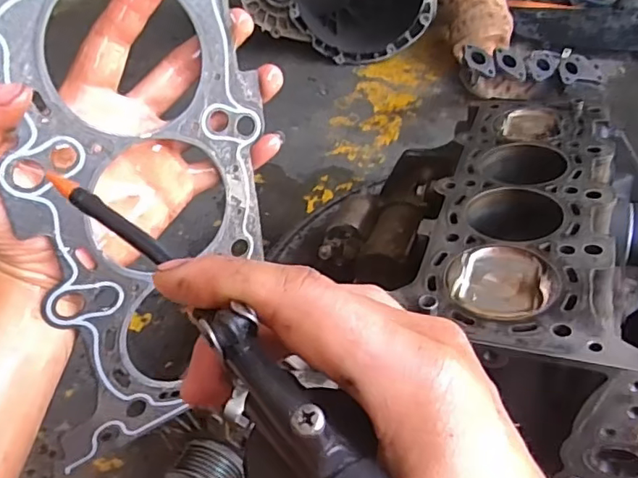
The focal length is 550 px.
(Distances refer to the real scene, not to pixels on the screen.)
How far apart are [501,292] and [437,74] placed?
100.8 centimetres

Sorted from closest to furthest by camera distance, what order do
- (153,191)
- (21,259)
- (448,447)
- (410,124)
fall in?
1. (448,447)
2. (21,259)
3. (153,191)
4. (410,124)

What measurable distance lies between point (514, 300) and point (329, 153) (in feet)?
2.499

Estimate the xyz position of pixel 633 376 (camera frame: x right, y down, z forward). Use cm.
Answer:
(17.7, 7.7, 30.6)

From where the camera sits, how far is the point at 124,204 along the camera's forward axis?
11.87 inches

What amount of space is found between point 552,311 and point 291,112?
926mm

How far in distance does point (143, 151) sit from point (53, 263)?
0.075 meters

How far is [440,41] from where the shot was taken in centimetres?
137.7

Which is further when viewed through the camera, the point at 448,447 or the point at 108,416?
the point at 108,416

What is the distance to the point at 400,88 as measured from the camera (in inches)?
48.99

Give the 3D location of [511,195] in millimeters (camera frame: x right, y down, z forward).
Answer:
(165, -37, 464)

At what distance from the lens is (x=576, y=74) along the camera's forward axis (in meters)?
1.134

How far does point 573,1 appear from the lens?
1.435 metres

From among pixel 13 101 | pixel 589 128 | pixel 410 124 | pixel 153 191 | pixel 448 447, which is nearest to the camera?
pixel 448 447

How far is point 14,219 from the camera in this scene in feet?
0.861

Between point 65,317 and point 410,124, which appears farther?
point 410,124

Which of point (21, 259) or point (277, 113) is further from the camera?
point (277, 113)

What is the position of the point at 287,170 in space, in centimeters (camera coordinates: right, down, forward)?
(-6.1, -13.3, 105.5)

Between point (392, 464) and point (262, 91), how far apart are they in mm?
230

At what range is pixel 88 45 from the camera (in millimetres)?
274

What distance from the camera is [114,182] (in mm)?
299

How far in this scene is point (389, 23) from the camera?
1375mm

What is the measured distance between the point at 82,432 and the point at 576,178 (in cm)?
41.8
